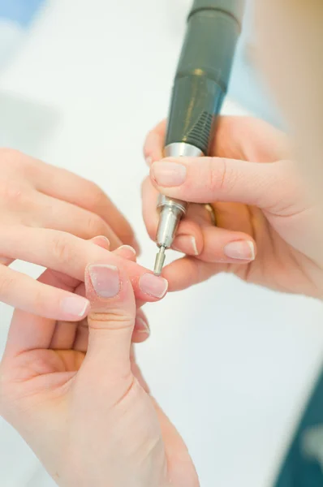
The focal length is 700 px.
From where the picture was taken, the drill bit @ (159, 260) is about 10.8 in away.
